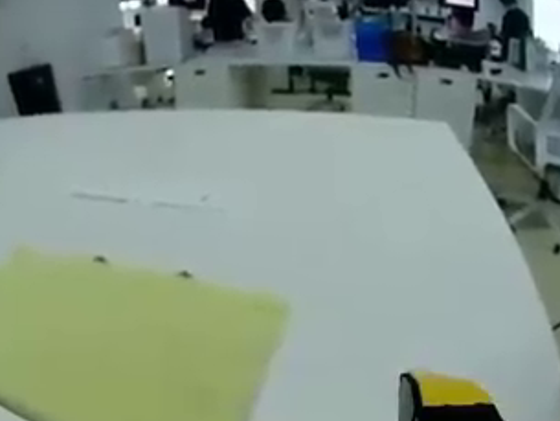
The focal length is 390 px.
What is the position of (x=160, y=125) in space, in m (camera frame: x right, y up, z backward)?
(-0.325, 0.237, -1.027)

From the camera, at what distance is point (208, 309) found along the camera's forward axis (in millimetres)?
378

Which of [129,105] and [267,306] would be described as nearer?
[267,306]

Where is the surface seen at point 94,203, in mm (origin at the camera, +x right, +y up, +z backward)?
(-311, 13, -604)

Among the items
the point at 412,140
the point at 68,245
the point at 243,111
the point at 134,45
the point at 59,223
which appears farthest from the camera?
the point at 134,45

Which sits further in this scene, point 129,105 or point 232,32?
point 232,32

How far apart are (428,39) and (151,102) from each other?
2.489 metres

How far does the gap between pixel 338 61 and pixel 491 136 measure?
234.2cm

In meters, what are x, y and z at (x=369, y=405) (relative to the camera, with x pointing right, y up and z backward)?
(0.082, -0.155, -0.285)

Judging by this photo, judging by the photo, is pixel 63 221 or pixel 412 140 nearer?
pixel 63 221

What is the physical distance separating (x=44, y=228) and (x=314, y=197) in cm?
43.0

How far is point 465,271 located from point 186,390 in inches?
13.77

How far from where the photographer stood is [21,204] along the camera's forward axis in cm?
59.9

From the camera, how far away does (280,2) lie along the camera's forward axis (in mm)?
6173

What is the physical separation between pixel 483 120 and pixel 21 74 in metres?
4.775

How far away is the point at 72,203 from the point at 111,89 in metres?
2.905

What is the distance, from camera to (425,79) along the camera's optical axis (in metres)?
2.125

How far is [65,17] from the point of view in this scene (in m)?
2.589

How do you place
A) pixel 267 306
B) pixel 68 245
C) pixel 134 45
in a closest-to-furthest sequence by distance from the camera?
pixel 267 306
pixel 68 245
pixel 134 45

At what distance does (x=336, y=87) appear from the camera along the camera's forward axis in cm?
455.7

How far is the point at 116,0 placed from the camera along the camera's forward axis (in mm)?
3176

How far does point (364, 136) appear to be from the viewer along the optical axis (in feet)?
2.930

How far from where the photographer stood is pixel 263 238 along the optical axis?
51.0 centimetres
